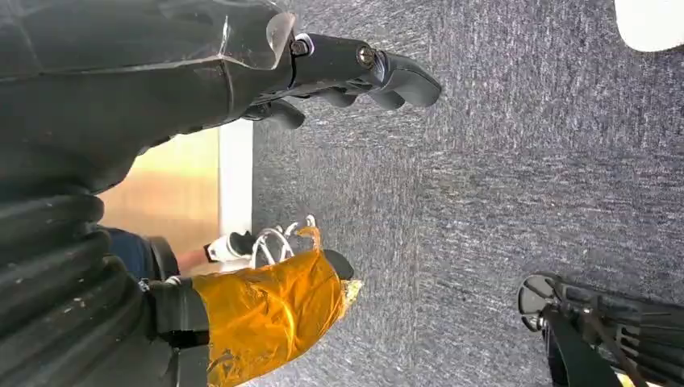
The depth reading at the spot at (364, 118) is 73.7 cm.
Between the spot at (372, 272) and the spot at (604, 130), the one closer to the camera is the spot at (604, 130).
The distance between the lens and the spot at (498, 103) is 52.1 cm.
